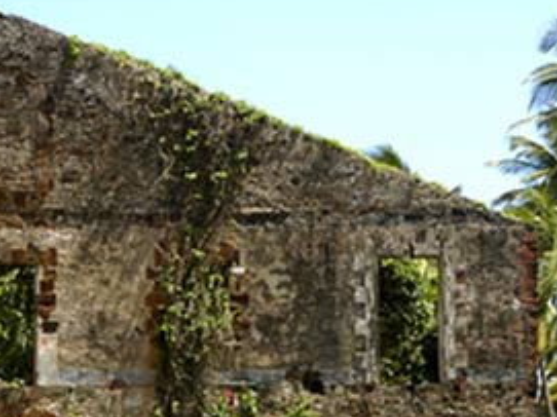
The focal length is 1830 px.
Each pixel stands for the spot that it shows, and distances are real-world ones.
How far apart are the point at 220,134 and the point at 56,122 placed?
260 cm

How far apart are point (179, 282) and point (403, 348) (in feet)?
13.7

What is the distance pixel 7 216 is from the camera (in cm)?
2874

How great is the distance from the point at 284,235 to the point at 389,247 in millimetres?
1661

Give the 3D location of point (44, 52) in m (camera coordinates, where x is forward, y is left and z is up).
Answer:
(29.40, 3.72, 2.47)

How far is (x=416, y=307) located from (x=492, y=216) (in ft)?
8.13

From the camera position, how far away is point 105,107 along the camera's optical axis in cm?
2941

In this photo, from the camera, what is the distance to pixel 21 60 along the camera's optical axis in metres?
29.3

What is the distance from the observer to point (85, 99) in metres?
29.4

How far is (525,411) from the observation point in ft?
92.7

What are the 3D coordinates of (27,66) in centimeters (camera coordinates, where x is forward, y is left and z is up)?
(2928, 397, 224)

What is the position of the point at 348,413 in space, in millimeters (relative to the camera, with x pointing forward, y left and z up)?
(28407, -1088, -3196)

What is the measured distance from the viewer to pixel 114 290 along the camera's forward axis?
2885 centimetres

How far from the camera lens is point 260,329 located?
28.7 metres

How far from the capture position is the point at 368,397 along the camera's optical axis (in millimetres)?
28388

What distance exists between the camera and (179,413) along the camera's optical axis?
28158 mm

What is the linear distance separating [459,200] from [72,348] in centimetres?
650

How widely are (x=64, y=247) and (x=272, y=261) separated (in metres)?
3.26
